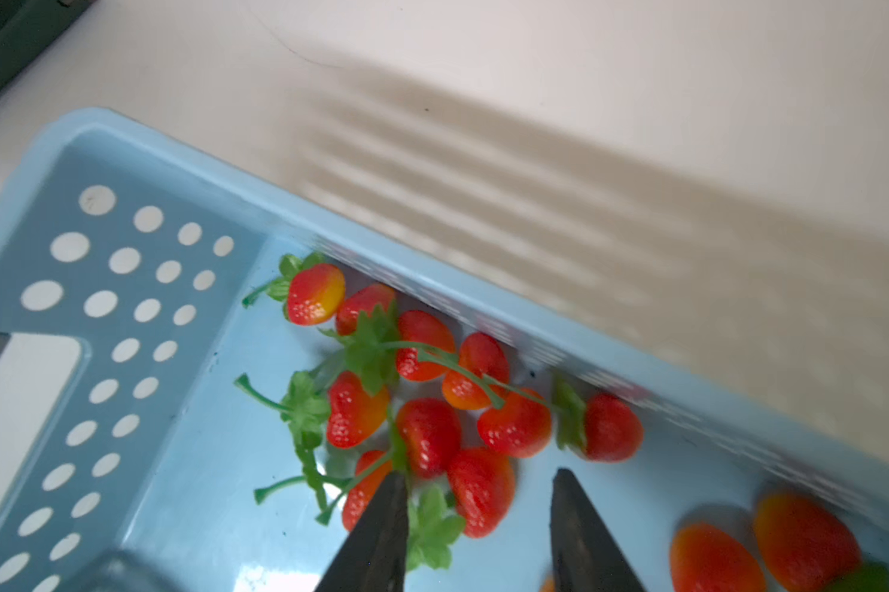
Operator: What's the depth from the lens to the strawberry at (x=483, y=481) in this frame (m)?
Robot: Its depth is about 0.141 meters.
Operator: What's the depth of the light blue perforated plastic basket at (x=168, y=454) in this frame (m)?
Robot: Its depth is about 0.171 meters.
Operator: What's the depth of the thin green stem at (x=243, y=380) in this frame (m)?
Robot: Its depth is about 0.170 meters.
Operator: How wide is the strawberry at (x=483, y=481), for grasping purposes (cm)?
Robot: I'd say 2.2 centimeters.
